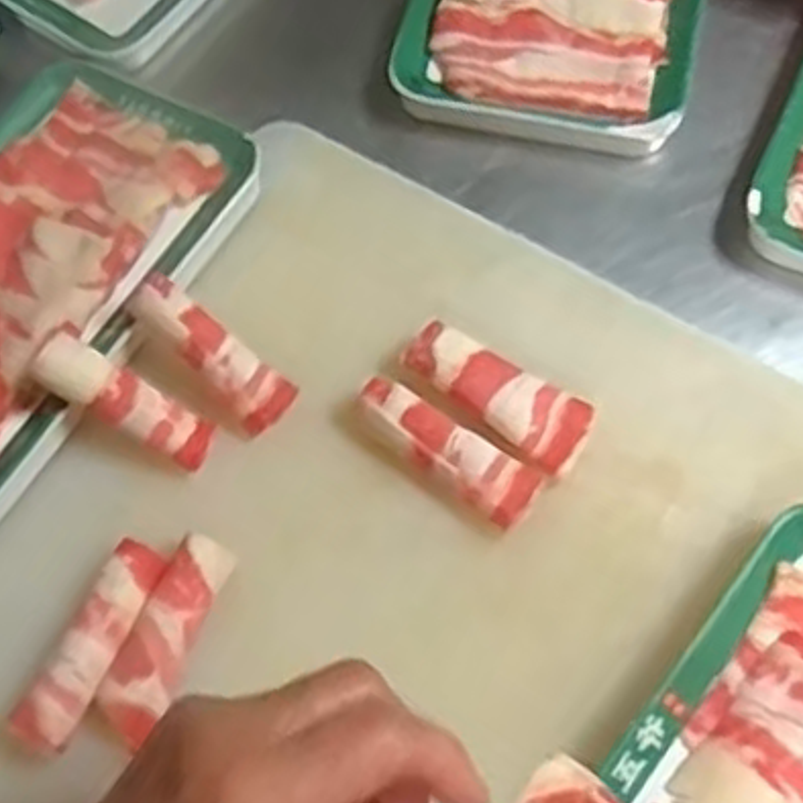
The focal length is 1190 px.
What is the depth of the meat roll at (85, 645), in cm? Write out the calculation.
Endpoints: (152, 548), (26, 750)
Physical size ≈ 8.6 cm
Apparent size = √((152 − 26)² + (750 − 548)²) = 238 px
Distance = focal length × physical size / apparent size = 1190 × 8.6 / 238 = 43.0 cm
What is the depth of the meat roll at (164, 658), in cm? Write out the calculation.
Endpoints: (217, 543), (113, 734)
Physical size ≈ 7.8 cm
Apparent size = √((217 − 113)² + (734 − 543)²) = 217 px
Distance = focal length × physical size / apparent size = 1190 × 7.8 / 217 = 42.8 cm
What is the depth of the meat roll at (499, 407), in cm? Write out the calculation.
Endpoints: (416, 334), (582, 449)
Physical size ≈ 7.9 cm
Apparent size = √((582 − 416)² + (449 − 334)²) = 202 px
Distance = focal length × physical size / apparent size = 1190 × 7.9 / 202 = 46.5 cm
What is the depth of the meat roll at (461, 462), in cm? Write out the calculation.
Endpoints: (358, 395), (529, 507)
Physical size ≈ 7.8 cm
Apparent size = √((529 − 358)² + (507 − 395)²) = 204 px
Distance = focal length × physical size / apparent size = 1190 × 7.8 / 204 = 45.5 cm
